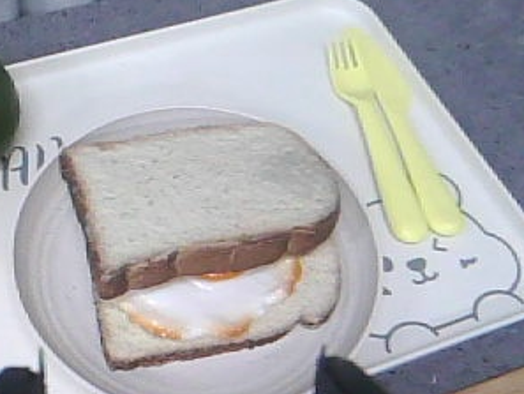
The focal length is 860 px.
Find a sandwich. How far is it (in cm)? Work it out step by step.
Position in the image: (205, 219)
Edges: (87, 258), (336, 219)
Size in the image = sqrt((336 - 87)^2 + (258 - 219)^2) = 252 px
Physical size: about 13.0 cm
Distance from the camera = focal length * physical size / size in the image = 860 * 13.0 / 252 = 44.4 cm
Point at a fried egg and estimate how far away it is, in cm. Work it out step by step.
Position in the image: (221, 303)
Edges: (135, 322), (294, 291)
Size in the image = sqrt((294 - 135)^2 + (322 - 291)^2) = 162 px
Physical size: about 8.7 cm
Distance from the camera = focal length * physical size / size in the image = 860 * 8.7 / 162 = 46.2 cm
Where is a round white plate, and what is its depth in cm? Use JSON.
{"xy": [253, 382], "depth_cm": 44.4}
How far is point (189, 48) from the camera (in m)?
0.576
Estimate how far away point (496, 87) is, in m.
0.581
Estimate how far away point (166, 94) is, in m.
0.553
